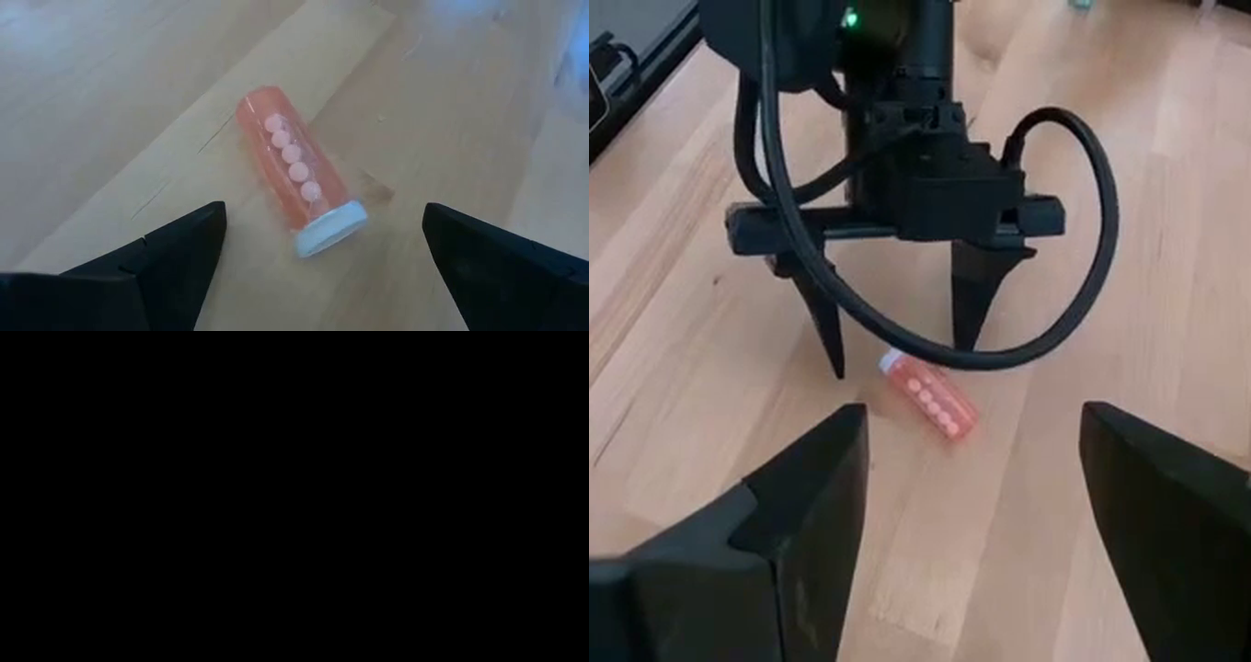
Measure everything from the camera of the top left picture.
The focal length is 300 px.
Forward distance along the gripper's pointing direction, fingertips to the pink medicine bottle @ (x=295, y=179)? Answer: 1.3 cm
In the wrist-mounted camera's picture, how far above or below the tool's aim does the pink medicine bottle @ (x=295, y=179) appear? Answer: 1.1 cm up
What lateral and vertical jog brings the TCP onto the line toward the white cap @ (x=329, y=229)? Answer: 0.1 cm to the right and 0.0 cm down
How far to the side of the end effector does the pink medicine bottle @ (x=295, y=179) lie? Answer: 1.1 cm to the left
